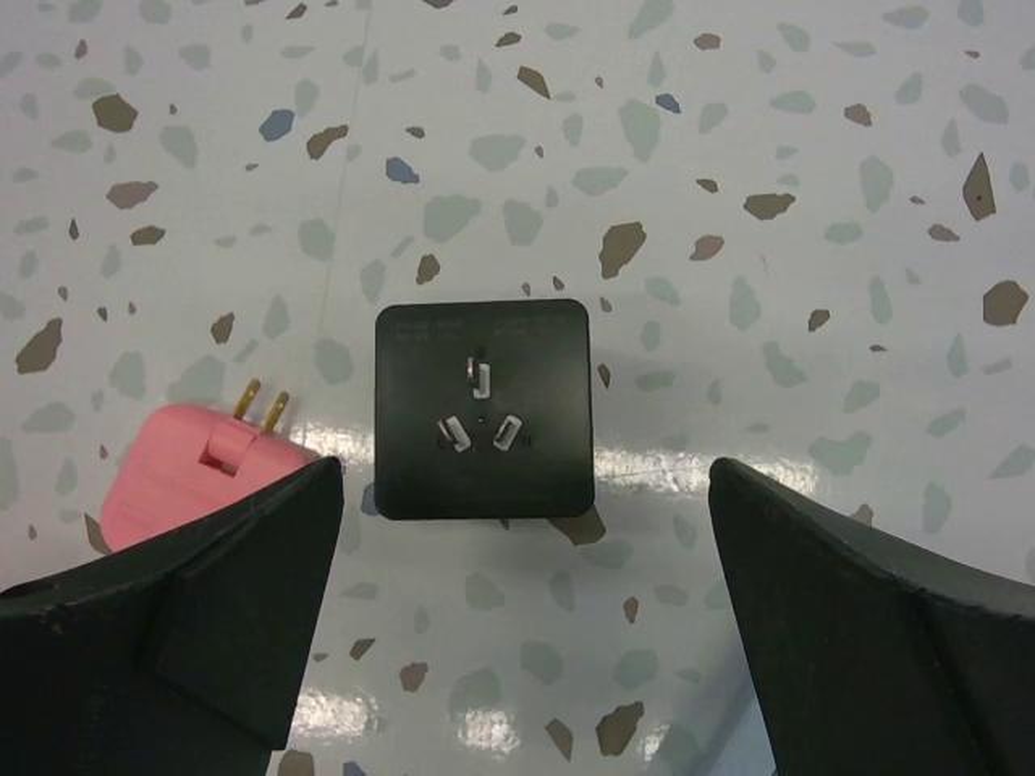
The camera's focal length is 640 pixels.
If I nudge the black plug cube at (x=482, y=413) away from the pink plug adapter, which way does it travel in the photo, left or right?

right

Suppose the image is cut in two down the middle and only the left piece is saved. Is the pink plug adapter in the saved piece?

yes

